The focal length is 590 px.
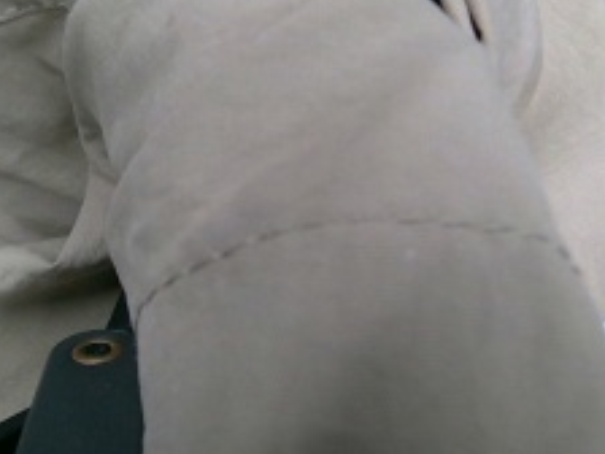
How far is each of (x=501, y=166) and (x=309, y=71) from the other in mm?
27

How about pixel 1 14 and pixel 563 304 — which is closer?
pixel 563 304

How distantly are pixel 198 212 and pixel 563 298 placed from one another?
4.1 centimetres

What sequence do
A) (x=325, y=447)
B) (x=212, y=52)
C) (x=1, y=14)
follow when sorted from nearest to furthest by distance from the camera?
(x=325, y=447) < (x=212, y=52) < (x=1, y=14)

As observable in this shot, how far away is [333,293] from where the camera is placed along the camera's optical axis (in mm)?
61

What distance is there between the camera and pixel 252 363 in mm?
59

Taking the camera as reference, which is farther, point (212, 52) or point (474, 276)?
point (212, 52)

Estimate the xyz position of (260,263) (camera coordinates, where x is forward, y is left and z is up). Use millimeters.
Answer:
(64, 5, -4)

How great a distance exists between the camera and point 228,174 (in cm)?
7.1

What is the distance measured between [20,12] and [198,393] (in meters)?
0.090

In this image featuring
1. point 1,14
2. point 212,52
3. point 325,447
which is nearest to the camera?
point 325,447

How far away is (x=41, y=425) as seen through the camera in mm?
64

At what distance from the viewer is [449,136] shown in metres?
0.073

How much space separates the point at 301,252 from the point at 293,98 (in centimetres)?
2.2

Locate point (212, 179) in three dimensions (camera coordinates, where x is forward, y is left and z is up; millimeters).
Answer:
(71, 11, 6)

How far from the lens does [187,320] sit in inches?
2.54

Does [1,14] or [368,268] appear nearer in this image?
[368,268]

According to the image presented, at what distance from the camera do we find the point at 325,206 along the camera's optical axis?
6.7 cm

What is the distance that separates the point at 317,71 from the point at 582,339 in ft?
0.146

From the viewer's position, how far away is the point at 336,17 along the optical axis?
0.083 m

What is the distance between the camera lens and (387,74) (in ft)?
0.254

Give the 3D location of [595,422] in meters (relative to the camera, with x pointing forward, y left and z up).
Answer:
(0.057, -0.028, -0.019)

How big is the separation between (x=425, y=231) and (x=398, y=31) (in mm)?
33
